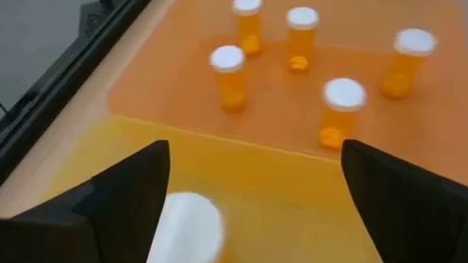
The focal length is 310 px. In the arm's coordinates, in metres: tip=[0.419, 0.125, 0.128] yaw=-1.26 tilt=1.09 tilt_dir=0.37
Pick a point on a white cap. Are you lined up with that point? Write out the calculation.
White cap: pixel (187, 226)
Where the gripper would land if lowered straight down: (266, 258)
Gap right in the image ≈ -0.039 m
Gap up in the image ≈ -0.001 m
Image right, in the arm's axes = (cos(yaw), sin(yaw)) = (cos(-1.26), sin(-1.26)) = (0.306, -0.952)
Image up, in the arm's axes = (-sin(yaw), cos(yaw)) = (0.952, 0.306)
Move = gap right × image right + gap up × image up = -0.039 × (0.306, -0.952) + (-0.001) × (0.952, 0.306) = (-0.013, 0.037) m
Goal = tip + move = (0.419, 0.125) + (-0.013, 0.037) = (0.406, 0.162) m
Length of the move = √((-0.013)² + 0.037²) = 0.039 m
Lined up (within 0.02 m)? 0.039 ≥ 0.02, so no
